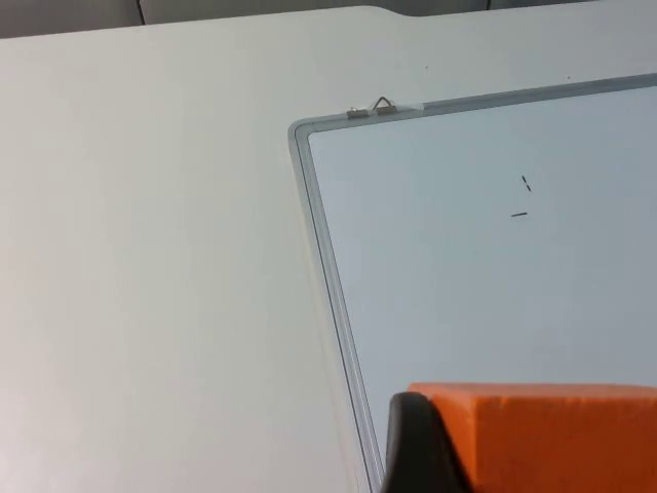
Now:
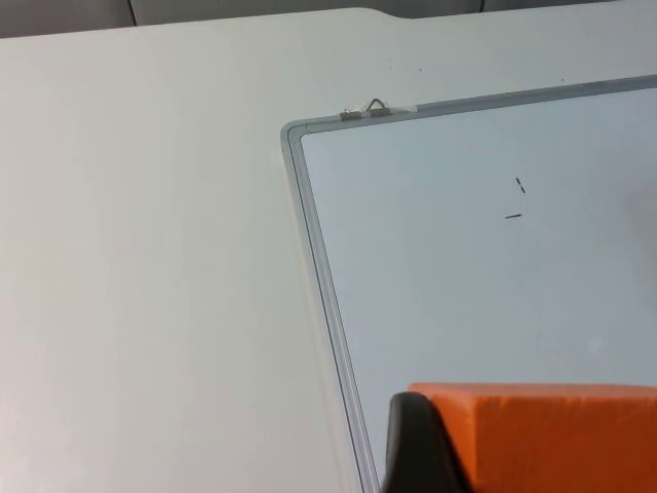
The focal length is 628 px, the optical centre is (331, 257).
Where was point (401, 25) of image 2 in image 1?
[407, 23]
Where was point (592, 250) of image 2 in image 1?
[598, 248]
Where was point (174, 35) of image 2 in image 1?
[180, 34]
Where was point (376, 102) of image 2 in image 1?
[382, 100]
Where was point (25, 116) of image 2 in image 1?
[33, 116]
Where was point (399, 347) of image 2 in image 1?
[406, 346]
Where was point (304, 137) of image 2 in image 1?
[311, 135]
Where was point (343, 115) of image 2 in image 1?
[350, 113]
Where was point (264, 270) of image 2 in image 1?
[272, 269]
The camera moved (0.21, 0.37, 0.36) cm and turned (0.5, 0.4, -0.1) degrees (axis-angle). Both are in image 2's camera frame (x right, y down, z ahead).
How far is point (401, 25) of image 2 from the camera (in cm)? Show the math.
In image 1: (407, 23)
Lens distortion: small
With the camera's turn undone = (407, 23) rotated by (-0.5, -0.4, 0.1) degrees = (403, 30)
Parallax in y = 30 - 25 = 5 px, too small to triangulate
Estimated depth ≈ 65.8 cm
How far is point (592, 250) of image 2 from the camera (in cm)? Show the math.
In image 1: (598, 248)
Lens distortion: small
With the camera's turn undone = (598, 248) rotated by (-0.5, -0.4, 0.1) degrees = (593, 254)
Parallax in y = 254 - 250 = 4 px, too small to triangulate
Estimated depth ≈ 48.1 cm
